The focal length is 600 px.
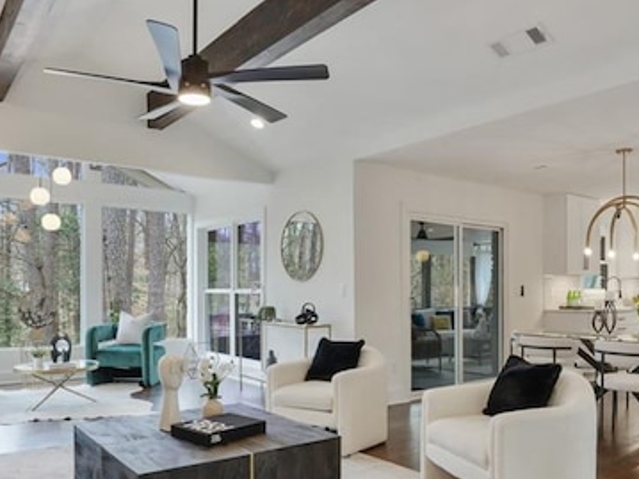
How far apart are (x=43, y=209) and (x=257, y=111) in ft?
17.0

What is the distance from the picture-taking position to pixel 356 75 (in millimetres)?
4966

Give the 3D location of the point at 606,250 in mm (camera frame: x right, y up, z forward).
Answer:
(3981, -157, 8275)

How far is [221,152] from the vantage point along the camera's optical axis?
6928 mm

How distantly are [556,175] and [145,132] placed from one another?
4551 millimetres

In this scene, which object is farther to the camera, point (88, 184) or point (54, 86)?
point (88, 184)

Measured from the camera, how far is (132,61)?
18.4ft

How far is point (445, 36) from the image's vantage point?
418 cm

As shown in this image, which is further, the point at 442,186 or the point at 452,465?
the point at 442,186

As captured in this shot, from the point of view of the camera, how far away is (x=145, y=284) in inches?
339

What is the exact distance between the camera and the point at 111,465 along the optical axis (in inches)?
104

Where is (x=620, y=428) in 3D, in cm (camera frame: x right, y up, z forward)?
(254, -160, 494)

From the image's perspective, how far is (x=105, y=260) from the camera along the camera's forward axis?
8.22 meters

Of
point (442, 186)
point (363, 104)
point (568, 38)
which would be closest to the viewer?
point (568, 38)

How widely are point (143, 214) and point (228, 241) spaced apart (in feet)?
4.50

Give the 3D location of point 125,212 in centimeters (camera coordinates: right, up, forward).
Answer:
(-274, 37, 851)

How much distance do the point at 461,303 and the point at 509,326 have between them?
0.92 metres

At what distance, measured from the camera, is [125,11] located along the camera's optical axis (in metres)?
4.89

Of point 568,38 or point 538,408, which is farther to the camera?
point 568,38

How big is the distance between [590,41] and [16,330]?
278 inches

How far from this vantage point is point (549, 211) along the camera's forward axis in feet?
26.3

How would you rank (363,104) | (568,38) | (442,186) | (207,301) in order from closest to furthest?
(568,38) → (363,104) → (442,186) → (207,301)

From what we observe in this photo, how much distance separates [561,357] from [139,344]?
185 inches
